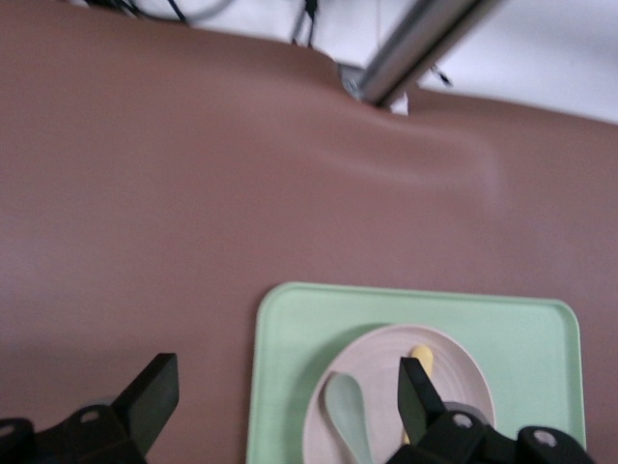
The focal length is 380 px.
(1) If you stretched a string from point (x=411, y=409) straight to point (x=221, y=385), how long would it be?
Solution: It's about 0.239 m.
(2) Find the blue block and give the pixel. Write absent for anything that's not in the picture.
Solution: absent
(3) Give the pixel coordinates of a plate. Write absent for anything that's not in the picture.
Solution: (x=386, y=352)
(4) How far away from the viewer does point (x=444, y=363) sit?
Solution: Point (x=444, y=363) sits about 0.372 m away.
